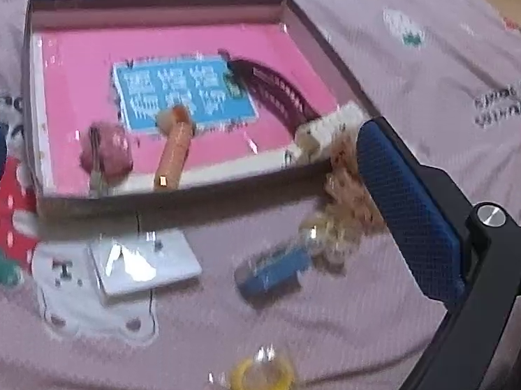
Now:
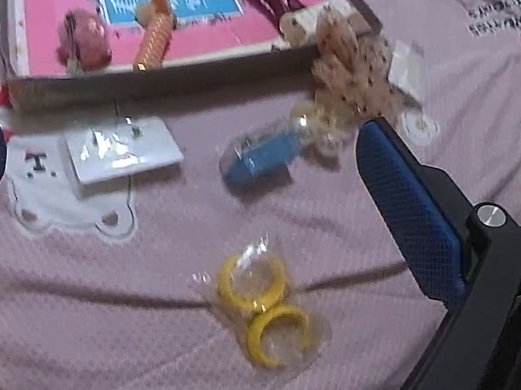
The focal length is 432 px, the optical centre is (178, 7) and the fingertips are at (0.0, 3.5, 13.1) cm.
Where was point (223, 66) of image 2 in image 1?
[240, 183]
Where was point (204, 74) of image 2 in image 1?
[221, 189]
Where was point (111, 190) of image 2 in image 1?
[134, 299]
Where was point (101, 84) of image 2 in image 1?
[124, 199]
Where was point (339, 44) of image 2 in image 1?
[351, 159]
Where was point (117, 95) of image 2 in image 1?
[139, 207]
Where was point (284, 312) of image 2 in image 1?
out of view
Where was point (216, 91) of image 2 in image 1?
[233, 200]
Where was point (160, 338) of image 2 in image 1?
out of view
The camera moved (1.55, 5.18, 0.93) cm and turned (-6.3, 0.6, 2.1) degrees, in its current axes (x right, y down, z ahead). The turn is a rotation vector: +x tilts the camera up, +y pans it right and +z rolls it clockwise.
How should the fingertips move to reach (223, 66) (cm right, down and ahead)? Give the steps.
In image 1: (240, 183)
Lens distortion: too large to triangulate
Depth by eye ≈ 29.3 cm
Right of the camera = (x - centre x) * depth / focal length = (223 - 178) * 29.3 / 432 = 3.1 cm
Down from the camera = (y - centre y) * depth / focal length = (66 - 7) * 29.3 / 432 = 4.0 cm
From the fingertips = (right, down, depth) - fingertips = (3.1, 4.0, 29.3) - (0.0, 3.5, 13.1) = (3.1, 0.5, 16.2) cm
If I closed now, would that point be between the fingertips? no
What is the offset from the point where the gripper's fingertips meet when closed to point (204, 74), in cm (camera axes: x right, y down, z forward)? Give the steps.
In image 1: (221, 189)
Lens distortion: too large to triangulate
Depth by eye ≈ 29.3 cm
Right of the camera = (x - centre x) * depth / focal length = (204 - 178) * 29.3 / 432 = 1.8 cm
Down from the camera = (y - centre y) * depth / focal length = (74 - 7) * 29.3 / 432 = 4.5 cm
From the fingertips = (right, down, depth) - fingertips = (1.8, 4.5, 29.3) - (0.0, 3.5, 13.1) = (1.8, 1.0, 16.2) cm
If I closed now, would that point be between the fingertips? no
